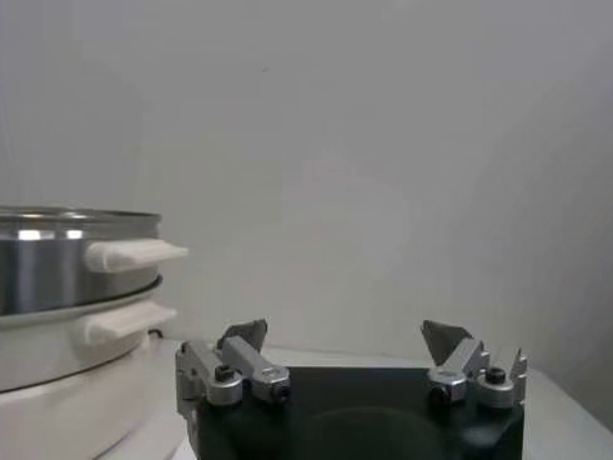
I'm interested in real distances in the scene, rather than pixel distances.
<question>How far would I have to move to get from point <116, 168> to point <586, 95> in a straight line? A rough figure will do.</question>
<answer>30 inches</answer>
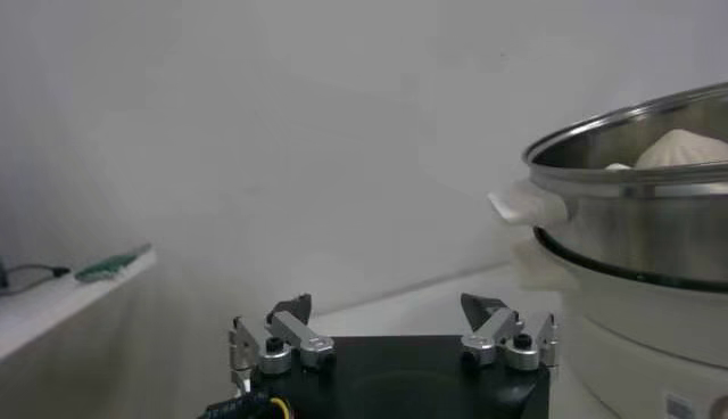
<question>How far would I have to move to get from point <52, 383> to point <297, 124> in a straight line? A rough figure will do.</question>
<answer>27 inches</answer>
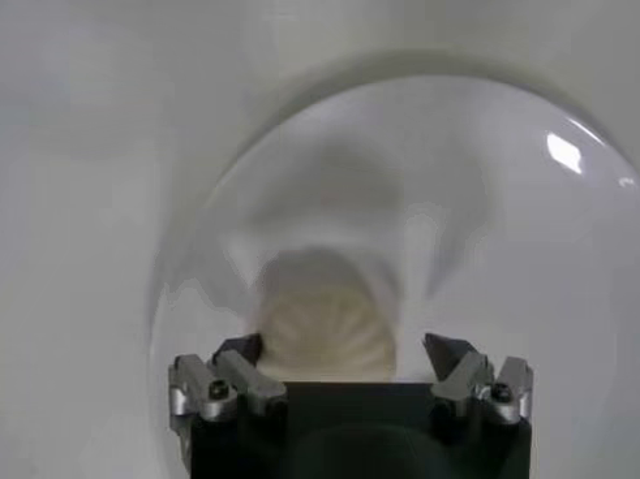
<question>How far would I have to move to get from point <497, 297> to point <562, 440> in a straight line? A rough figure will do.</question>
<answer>4 inches</answer>
